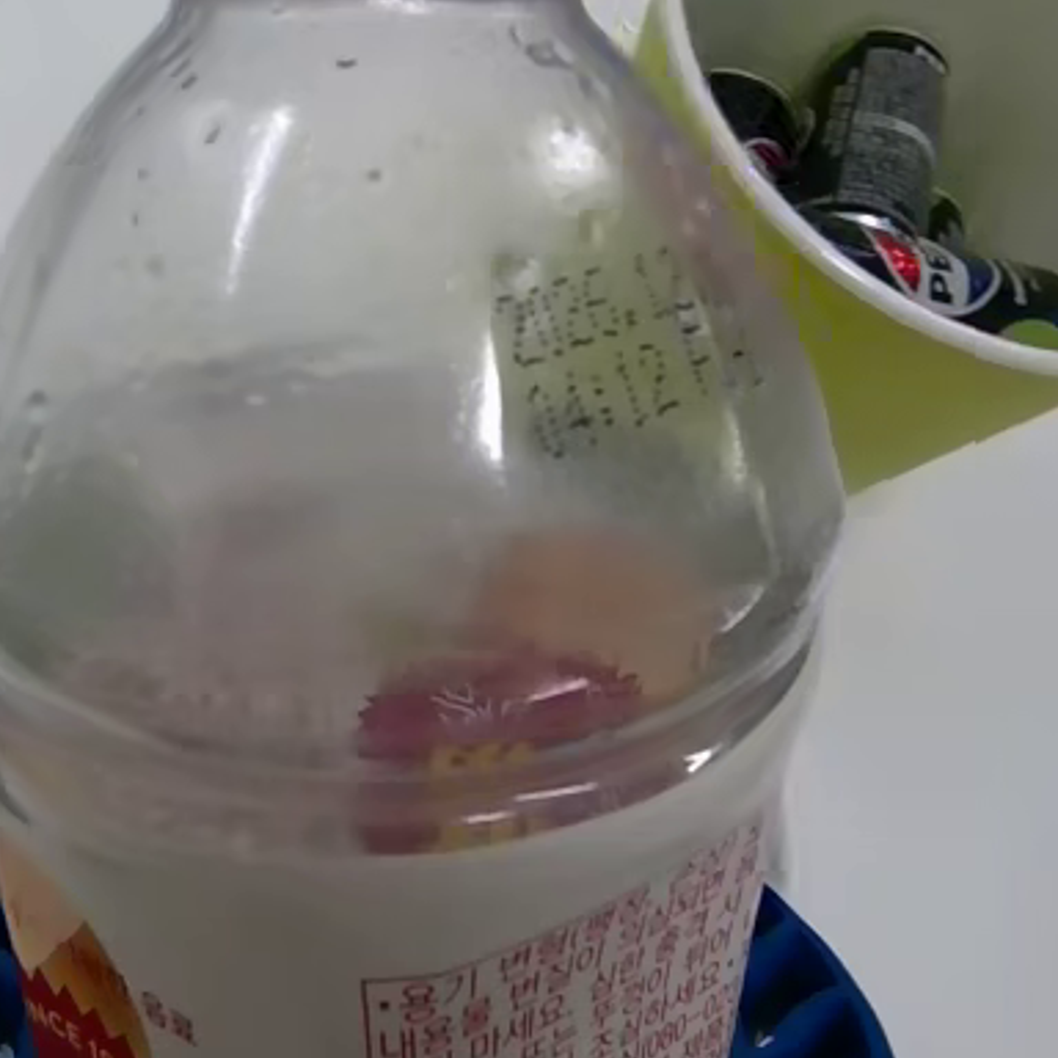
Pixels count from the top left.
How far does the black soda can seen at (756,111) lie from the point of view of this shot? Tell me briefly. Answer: Roughly 39.9 cm.
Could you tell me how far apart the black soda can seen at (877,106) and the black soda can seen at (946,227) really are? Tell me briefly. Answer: About 6.0 cm.
